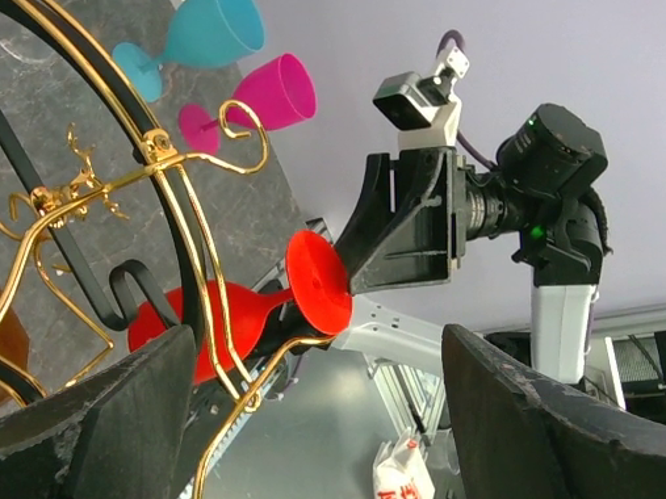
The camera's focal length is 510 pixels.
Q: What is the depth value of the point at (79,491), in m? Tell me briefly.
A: Depth: 0.075 m.
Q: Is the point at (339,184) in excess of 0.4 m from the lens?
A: yes
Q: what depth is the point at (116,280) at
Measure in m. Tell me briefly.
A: About 0.263 m from the camera.
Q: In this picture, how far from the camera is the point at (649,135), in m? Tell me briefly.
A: Estimated at 0.709 m.
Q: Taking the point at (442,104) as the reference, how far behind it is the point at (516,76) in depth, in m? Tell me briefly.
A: About 0.332 m further away.
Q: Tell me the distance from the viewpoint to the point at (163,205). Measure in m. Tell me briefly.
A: Maybe 0.231 m.
